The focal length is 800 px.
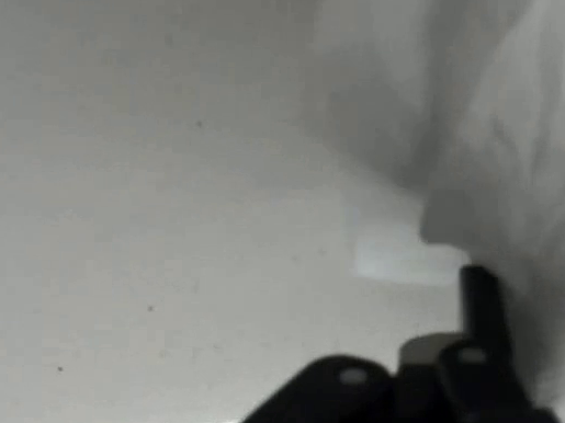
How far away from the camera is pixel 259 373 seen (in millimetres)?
203

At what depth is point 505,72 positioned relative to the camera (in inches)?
6.40

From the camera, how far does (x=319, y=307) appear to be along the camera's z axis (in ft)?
0.636

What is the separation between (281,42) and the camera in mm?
178

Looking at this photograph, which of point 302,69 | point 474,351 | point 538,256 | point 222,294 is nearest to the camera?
point 474,351

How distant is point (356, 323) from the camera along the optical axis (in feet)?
0.632

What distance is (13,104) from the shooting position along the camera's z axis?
0.198m

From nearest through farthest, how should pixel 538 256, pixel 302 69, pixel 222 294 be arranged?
1. pixel 538 256
2. pixel 302 69
3. pixel 222 294

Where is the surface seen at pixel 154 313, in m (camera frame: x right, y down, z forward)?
(-0.031, 0.025, 0.206)

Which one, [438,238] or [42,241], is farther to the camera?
[42,241]

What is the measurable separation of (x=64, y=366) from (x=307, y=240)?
74mm

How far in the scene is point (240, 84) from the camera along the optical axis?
0.183m

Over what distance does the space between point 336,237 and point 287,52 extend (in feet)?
0.142

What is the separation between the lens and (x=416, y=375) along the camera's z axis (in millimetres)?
127

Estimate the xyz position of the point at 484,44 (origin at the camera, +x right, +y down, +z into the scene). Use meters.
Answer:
(0.042, -0.035, 0.164)

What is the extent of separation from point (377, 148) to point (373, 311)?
0.040 meters

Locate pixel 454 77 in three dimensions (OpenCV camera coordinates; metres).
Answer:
(0.036, -0.028, 0.168)

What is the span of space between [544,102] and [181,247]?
9.2 centimetres

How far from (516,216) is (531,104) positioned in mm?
24

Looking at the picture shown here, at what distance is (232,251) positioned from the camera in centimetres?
19.6

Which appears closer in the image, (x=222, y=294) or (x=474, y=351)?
(x=474, y=351)

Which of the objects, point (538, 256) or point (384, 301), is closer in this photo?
point (538, 256)
